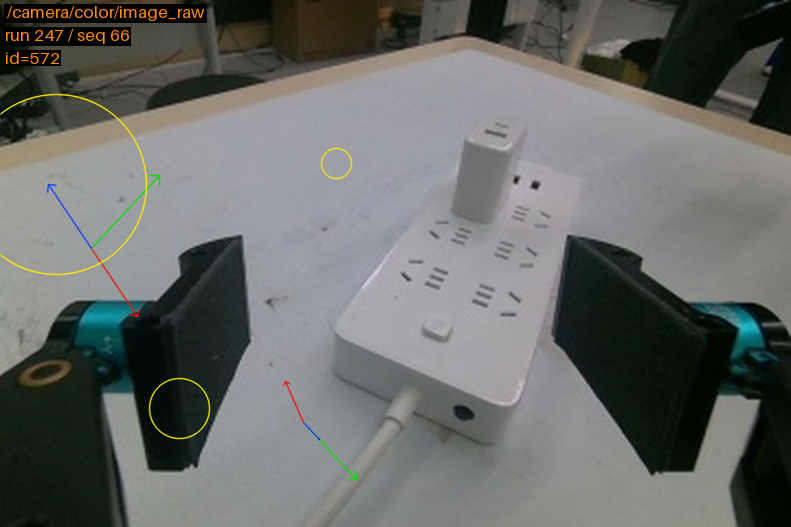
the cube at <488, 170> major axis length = 0.06 m
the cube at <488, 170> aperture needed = 0.03 m
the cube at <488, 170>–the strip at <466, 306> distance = 0.08 m
